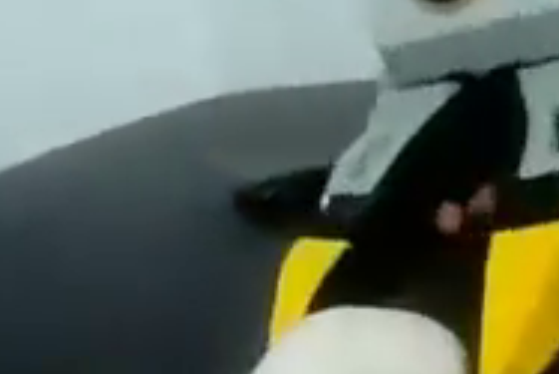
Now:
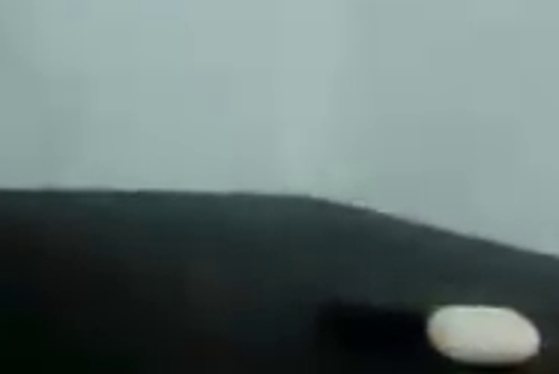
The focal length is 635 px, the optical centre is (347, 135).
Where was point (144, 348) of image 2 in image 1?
[37, 307]
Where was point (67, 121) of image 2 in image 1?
out of view
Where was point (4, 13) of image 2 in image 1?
out of view
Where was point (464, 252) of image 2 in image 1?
[370, 95]
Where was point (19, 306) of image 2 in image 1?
out of view
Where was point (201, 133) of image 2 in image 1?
[78, 74]
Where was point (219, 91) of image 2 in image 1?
[81, 27]
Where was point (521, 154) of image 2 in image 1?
out of view
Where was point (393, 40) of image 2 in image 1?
out of view
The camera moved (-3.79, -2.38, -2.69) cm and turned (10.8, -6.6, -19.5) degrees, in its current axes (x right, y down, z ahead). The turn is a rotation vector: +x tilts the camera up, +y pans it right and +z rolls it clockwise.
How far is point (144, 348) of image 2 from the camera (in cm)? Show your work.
In image 1: (37, 307)
Lens distortion: too large to triangulate
Depth ≈ 27.6 cm
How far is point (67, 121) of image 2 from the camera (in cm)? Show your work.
In image 1: out of view, so can't triangulate
Depth ≈ 63.5 cm
